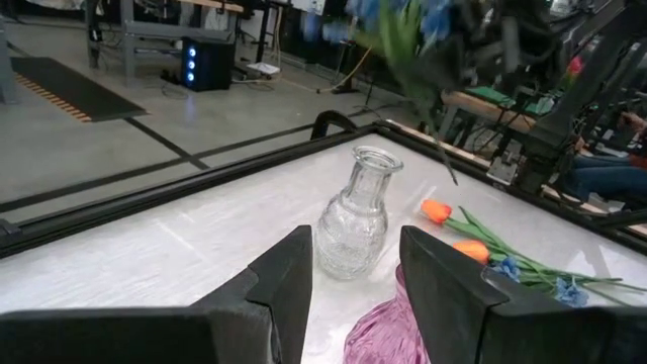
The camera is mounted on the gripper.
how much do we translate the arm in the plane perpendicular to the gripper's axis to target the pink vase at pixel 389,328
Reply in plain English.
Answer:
Approximately 1.2 inches right and 4.2 inches down.
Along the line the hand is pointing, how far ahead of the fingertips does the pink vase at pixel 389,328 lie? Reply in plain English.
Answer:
Estimated 2.9 inches.
